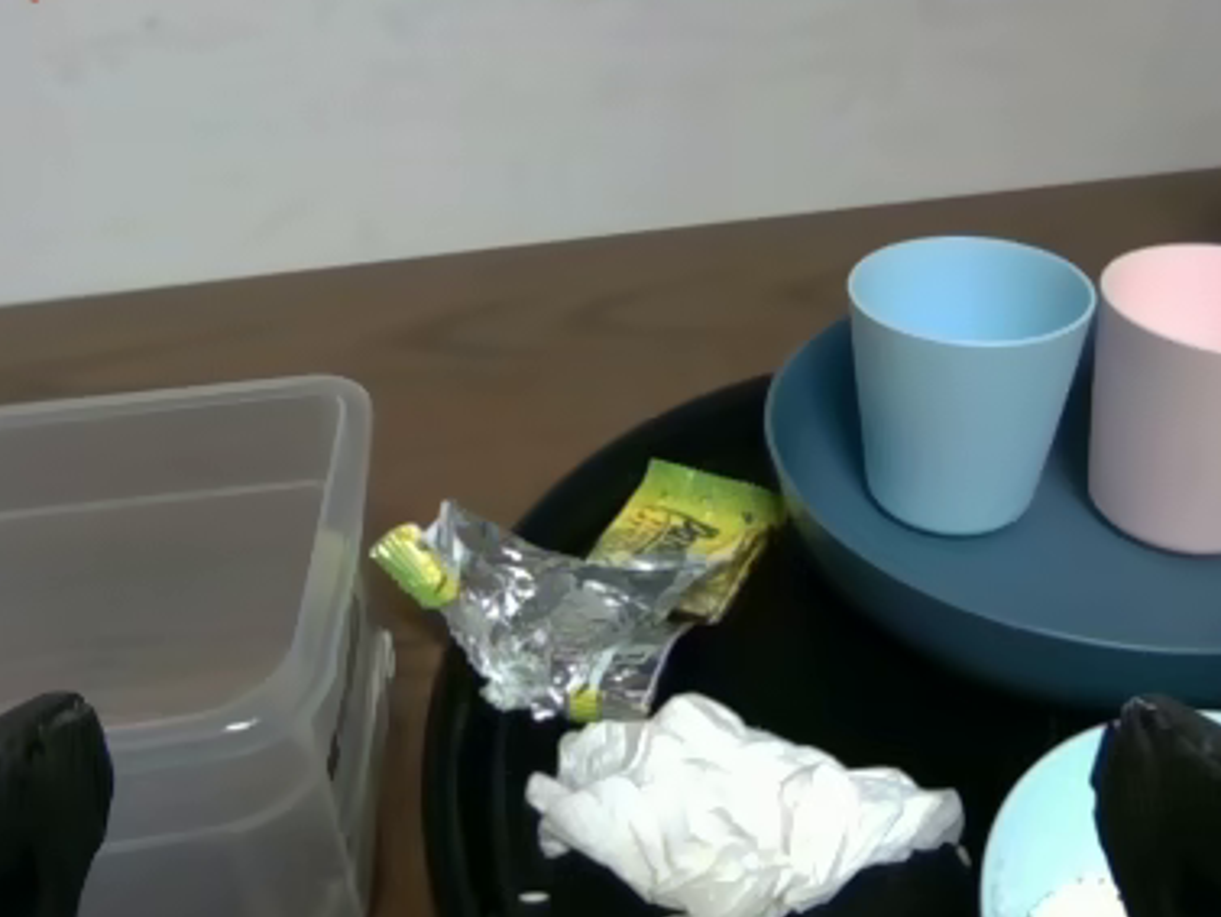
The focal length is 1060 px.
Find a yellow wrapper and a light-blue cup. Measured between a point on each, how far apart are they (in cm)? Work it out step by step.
Yellow wrapper: at (701, 513), depth ≈ 37.4 cm
Light-blue cup: at (973, 309), depth ≈ 36.0 cm
Difference in the image plane ≈ 11.6 cm
Depth difference = 37.4 − 36.0 = 1.4 cm
Total distance = √(difference in the image plane² + depth difference²) = √(11.6² + 1.4²) = 11.7 cm
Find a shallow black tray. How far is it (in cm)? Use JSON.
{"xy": [791, 656], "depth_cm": 32.3}
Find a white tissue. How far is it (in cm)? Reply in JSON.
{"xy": [720, 814], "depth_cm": 24.8}
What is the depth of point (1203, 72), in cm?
61.0
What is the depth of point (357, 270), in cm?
59.8
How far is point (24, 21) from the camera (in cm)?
52.2
